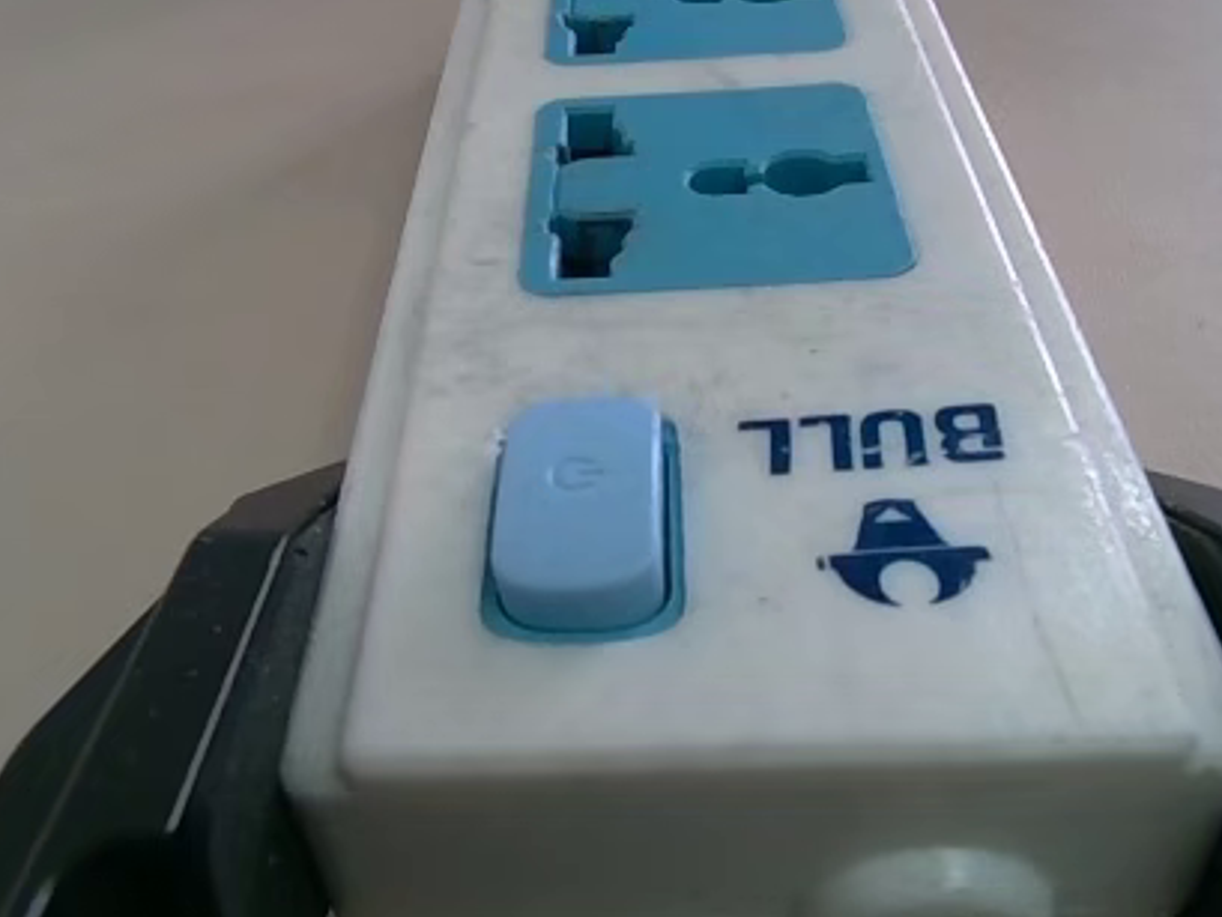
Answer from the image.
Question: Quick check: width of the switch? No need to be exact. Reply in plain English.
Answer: Around 1 centimetre across.

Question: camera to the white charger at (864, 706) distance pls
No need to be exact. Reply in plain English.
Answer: 7 centimetres.

